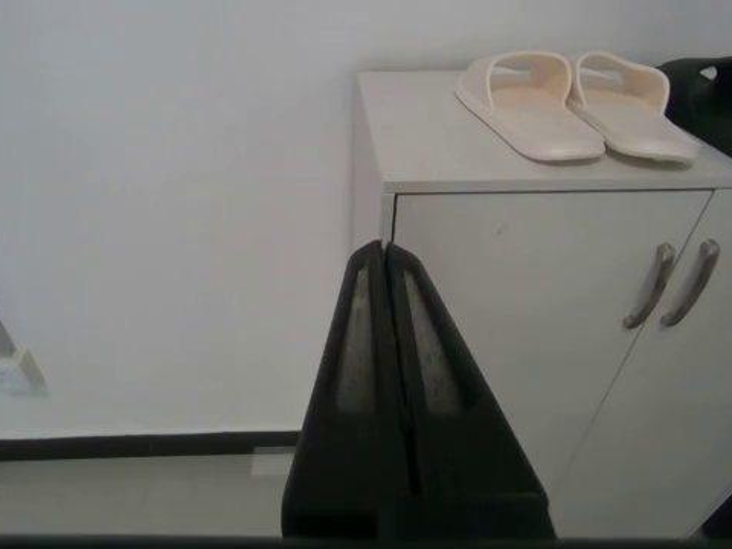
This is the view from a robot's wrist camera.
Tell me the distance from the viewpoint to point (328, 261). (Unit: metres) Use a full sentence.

The distance from the camera to point (328, 261) is 0.599m.

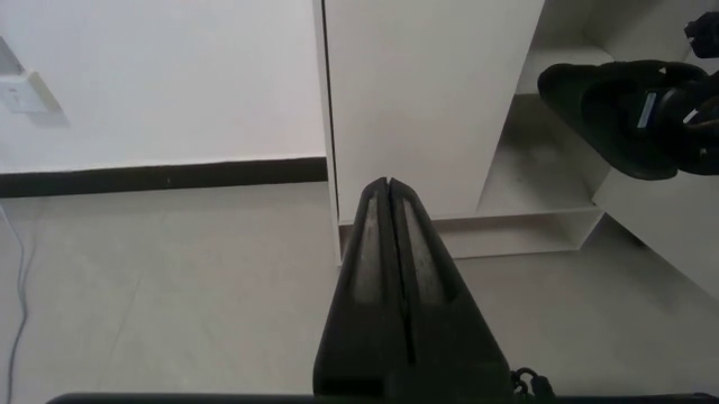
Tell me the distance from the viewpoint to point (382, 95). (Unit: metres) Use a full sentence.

The distance from the camera to point (382, 95) is 0.381m.

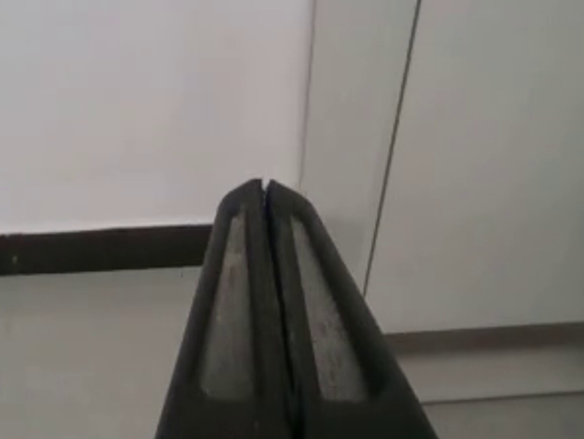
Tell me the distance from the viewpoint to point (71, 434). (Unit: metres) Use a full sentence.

The distance from the camera to point (71, 434) is 0.568m.

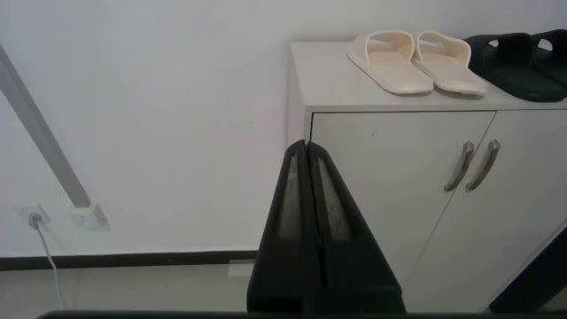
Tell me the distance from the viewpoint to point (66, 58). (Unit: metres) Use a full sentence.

The distance from the camera to point (66, 58) is 0.464m.

